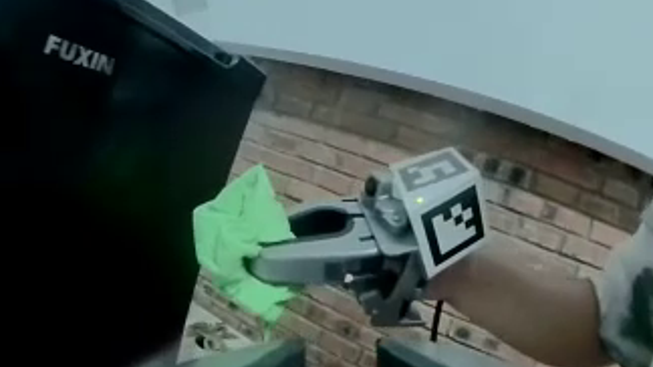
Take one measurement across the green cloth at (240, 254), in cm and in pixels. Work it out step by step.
Real size ≈ 6.9 cm
Endpoints: (207, 271), (291, 231)
Size in the image = √((291 − 207)² + (271 − 231)²) = 93 px
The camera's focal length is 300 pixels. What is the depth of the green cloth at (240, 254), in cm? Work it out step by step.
Depth = focal length × real size / size in the image = 300 × 6.9 / 93 = 22.3 cm
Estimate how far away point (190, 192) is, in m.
0.31
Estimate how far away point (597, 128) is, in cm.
51.0
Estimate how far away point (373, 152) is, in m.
0.79
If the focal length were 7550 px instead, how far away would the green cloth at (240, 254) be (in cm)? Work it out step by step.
Depth = focal length × real size / size in the image = 7550 × 6.9 / 93 = 560.2 cm
